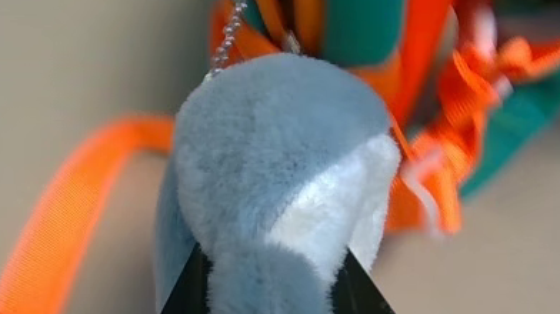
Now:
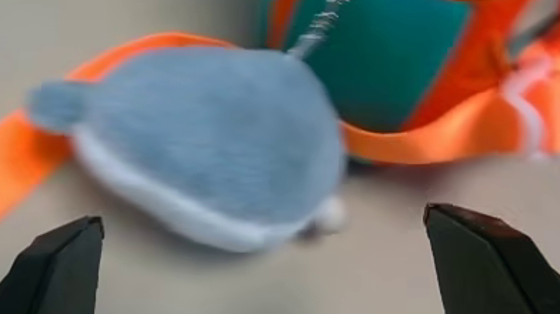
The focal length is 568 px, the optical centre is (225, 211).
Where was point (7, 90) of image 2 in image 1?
out of view
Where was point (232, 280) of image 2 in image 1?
out of view
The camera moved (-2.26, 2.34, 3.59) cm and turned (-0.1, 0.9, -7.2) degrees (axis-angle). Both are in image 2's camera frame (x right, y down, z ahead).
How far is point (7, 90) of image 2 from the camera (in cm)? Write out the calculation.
Match in image 1: out of view, so can't triangulate
Estimated depth ≈ 22.0 cm
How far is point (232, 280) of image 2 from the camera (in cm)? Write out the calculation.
Match in image 1: out of view, so can't triangulate
Estimated depth ≈ 20.0 cm
